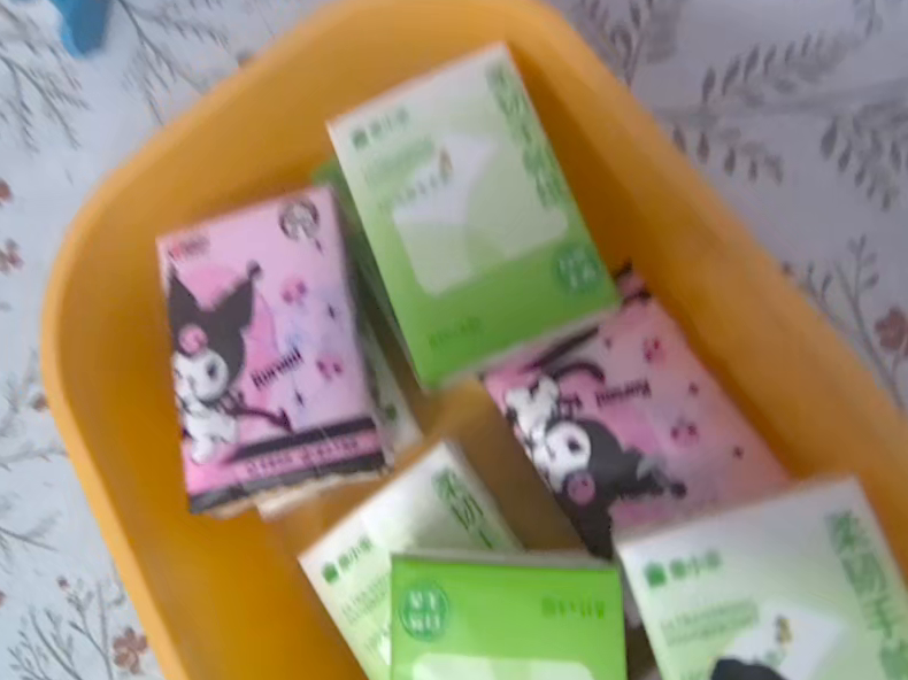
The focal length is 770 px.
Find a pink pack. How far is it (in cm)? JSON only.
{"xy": [269, 366], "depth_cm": 19.9}
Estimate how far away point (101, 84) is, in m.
0.308
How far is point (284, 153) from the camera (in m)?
0.234
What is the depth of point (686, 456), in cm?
19.8
